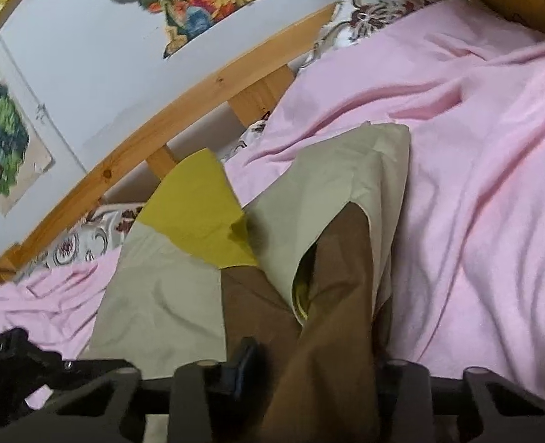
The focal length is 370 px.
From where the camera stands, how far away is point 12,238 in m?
0.843

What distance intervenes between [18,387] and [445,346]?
0.228 m

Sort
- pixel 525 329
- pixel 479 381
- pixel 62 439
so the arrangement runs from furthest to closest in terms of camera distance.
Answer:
pixel 525 329
pixel 479 381
pixel 62 439

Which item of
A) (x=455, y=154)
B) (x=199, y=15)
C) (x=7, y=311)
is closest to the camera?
(x=455, y=154)

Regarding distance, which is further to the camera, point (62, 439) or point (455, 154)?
point (455, 154)

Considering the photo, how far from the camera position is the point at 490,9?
0.307m

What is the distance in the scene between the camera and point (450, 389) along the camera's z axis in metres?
0.078

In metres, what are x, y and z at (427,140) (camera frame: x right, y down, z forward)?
(0.106, -0.058, 0.236)

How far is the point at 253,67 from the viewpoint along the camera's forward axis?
59.4 centimetres

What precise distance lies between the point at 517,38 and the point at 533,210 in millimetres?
221

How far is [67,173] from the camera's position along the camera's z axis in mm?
765

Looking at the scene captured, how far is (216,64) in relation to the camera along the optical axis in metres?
0.661

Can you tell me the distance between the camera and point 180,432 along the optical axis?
6.1 cm

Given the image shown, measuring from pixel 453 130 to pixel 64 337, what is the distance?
0.598m

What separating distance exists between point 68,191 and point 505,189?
87.5cm

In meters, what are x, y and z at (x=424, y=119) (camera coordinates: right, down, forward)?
(0.120, -0.085, 0.272)

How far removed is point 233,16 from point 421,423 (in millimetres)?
714

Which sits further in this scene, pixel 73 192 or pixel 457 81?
pixel 73 192

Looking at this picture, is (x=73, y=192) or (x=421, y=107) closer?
(x=421, y=107)

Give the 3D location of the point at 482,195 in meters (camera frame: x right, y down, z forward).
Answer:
(0.097, -0.014, 0.151)

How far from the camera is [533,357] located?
90 mm

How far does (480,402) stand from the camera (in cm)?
6.4

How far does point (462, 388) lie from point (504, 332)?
0.158 ft
